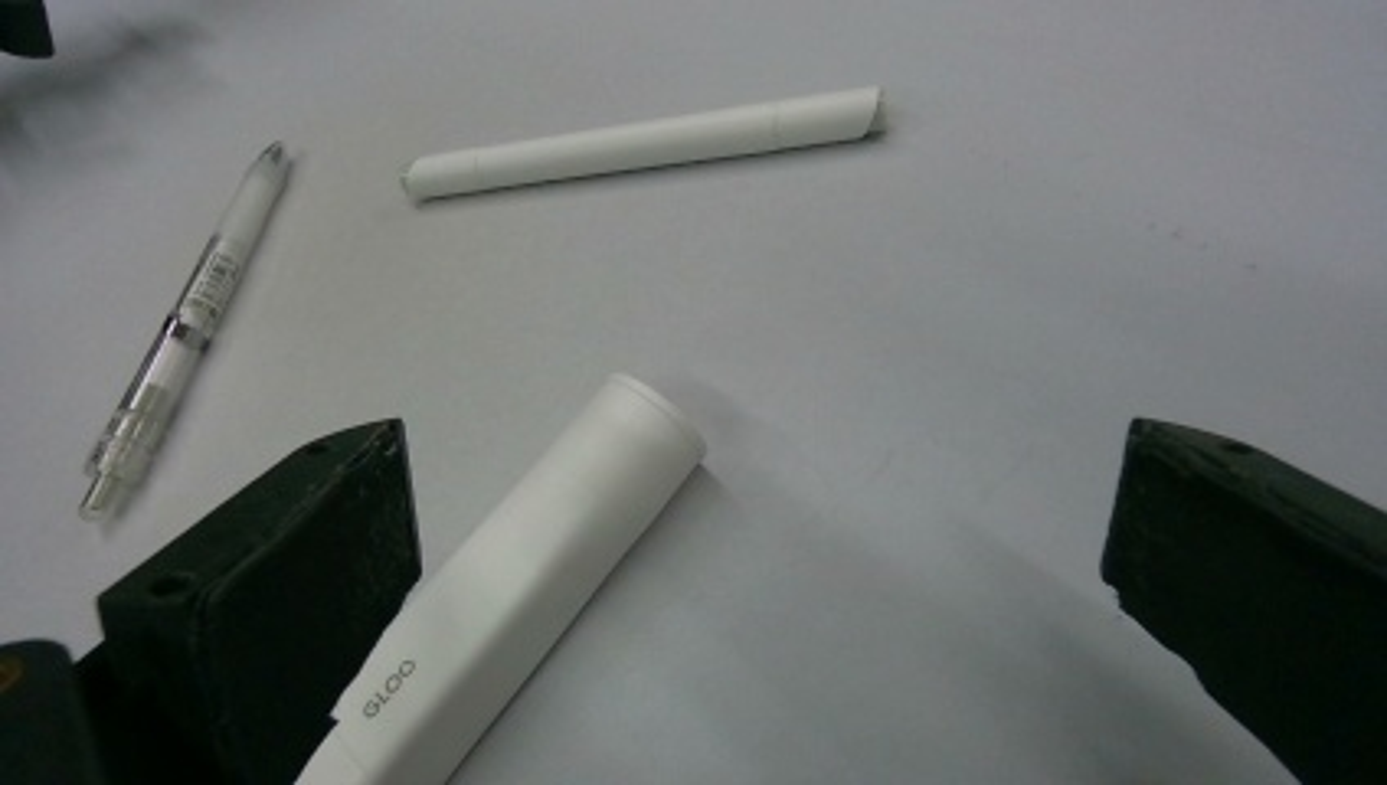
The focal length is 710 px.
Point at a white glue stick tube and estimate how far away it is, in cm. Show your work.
Position in the image: (538, 564)
Edge pixels: (447, 564), (552, 648)
Size in the image = √((552 − 447)² + (648 − 564)²) = 134 px
Physical size ≈ 2.4 cm
Depth = focal length × physical size ÷ size in the image = 710 × 2.4 ÷ 134 = 12.7 cm
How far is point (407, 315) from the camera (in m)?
0.20
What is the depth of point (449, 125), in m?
0.25
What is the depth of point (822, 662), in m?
0.12
